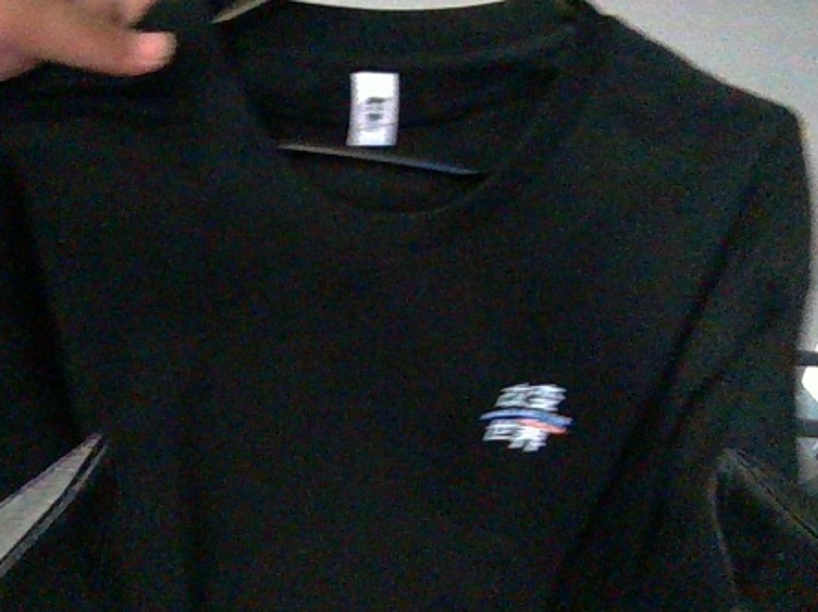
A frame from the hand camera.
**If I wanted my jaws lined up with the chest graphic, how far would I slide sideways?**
8.1 centimeters to the right.

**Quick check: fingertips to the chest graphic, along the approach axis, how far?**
19.8 centimeters.

